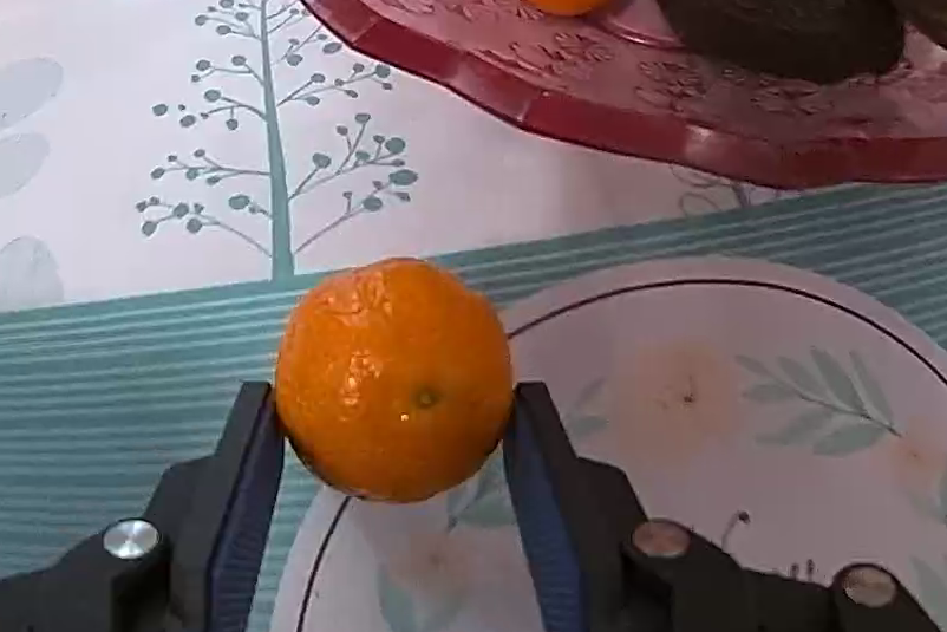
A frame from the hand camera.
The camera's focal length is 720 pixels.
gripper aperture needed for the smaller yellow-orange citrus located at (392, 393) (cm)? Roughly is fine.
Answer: Approximately 4 centimetres.
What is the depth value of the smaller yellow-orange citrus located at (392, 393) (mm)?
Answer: Approximately 105 millimetres.
